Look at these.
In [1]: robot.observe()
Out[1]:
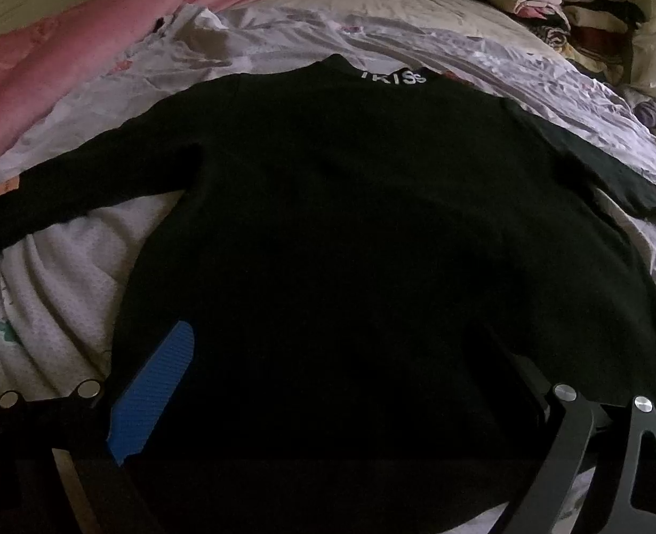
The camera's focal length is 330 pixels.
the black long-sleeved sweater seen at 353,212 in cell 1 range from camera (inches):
9
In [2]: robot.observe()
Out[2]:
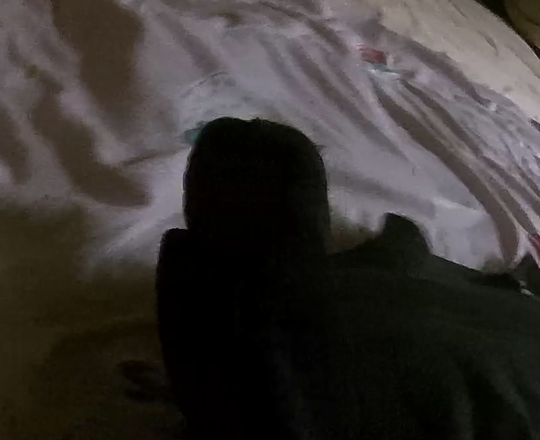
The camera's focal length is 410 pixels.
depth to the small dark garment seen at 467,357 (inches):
7
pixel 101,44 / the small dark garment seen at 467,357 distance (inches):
11
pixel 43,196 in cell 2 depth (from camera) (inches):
6
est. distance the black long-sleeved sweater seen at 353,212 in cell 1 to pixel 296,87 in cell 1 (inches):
7
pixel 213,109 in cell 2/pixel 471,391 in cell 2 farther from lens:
pixel 213,109 in cell 2
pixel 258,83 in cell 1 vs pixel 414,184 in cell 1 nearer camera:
pixel 414,184 in cell 1
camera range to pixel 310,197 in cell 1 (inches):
9
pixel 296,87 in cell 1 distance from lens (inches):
12
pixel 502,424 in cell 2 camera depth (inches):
6
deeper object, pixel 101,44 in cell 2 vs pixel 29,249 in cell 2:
pixel 101,44 in cell 2
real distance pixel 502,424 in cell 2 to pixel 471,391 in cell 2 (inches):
1
